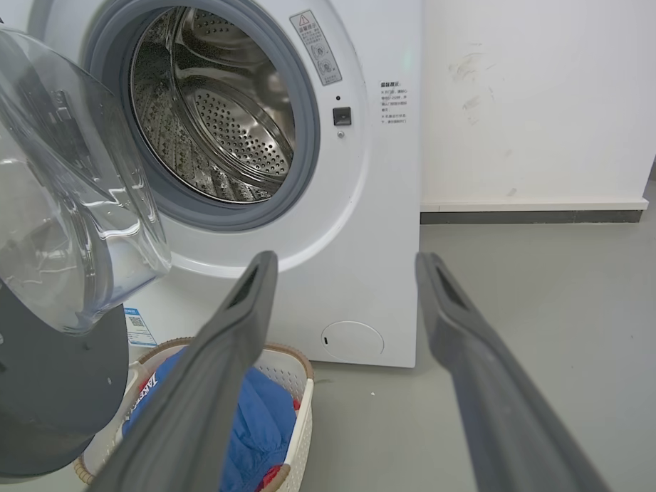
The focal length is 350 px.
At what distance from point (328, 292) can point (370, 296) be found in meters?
0.069

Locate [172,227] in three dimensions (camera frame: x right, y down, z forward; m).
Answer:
(-0.258, -0.032, 0.590)

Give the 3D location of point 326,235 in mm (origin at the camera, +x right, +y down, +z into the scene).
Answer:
(-2, -17, 529)

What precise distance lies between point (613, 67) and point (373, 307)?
0.855 metres

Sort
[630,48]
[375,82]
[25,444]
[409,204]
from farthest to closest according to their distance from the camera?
[630,48]
[409,204]
[375,82]
[25,444]

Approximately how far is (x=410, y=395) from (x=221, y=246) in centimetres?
42.8

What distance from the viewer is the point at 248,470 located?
0.490 metres

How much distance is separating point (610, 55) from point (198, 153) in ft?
3.394

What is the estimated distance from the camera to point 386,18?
35.6 centimetres

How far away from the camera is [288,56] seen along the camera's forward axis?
41.1 centimetres

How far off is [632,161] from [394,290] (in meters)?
0.868

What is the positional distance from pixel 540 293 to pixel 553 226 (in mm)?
344

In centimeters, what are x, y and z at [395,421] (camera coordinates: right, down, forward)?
(11.6, 30.0, 59.8)

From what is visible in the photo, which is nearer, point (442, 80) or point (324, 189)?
point (324, 189)

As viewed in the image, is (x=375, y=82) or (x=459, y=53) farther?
(x=459, y=53)

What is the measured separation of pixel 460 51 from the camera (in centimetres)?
86.0

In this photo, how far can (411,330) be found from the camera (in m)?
0.593

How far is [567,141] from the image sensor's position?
3.004 ft

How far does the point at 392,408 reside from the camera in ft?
2.032

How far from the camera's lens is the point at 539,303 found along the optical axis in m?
0.786

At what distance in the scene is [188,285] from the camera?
0.633 metres

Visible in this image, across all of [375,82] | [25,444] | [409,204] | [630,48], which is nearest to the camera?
[25,444]

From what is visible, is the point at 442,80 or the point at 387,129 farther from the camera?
the point at 442,80
